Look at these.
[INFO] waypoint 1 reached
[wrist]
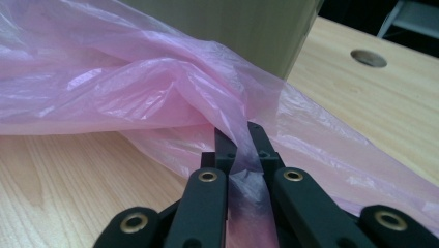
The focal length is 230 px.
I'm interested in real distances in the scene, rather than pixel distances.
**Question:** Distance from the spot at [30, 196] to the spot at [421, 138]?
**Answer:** They're about 13.0 in apart.

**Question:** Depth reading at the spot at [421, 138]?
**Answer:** It's 8.5 in away.

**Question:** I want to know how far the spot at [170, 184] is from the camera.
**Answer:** Maybe 6.4 in.

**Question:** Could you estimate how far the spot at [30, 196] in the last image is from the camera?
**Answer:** The spot at [30, 196] in the last image sits about 5.9 in away.

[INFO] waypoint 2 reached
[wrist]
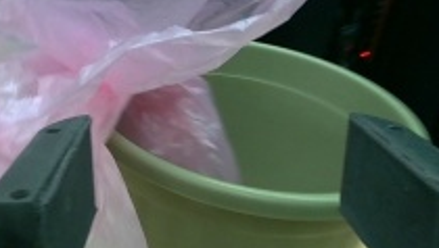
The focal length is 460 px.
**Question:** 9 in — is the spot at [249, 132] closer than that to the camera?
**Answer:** No.

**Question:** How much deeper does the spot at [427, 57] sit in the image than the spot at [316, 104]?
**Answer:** Close to 53.5 in.

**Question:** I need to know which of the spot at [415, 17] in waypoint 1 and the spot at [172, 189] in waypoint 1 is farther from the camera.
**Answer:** The spot at [415, 17] in waypoint 1 is farther.

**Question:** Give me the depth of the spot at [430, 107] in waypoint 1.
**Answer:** It's roughly 9.9 in from the lens.

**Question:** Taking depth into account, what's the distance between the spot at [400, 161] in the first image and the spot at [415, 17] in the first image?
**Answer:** Just about 70.0 in.

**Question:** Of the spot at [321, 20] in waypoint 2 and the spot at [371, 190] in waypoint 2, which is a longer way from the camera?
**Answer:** The spot at [321, 20] in waypoint 2, it's more distant.

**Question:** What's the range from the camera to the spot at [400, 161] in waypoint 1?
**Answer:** Approximately 7.6 in.

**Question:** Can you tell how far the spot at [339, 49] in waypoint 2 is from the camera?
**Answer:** Its depth is about 78.9 in.

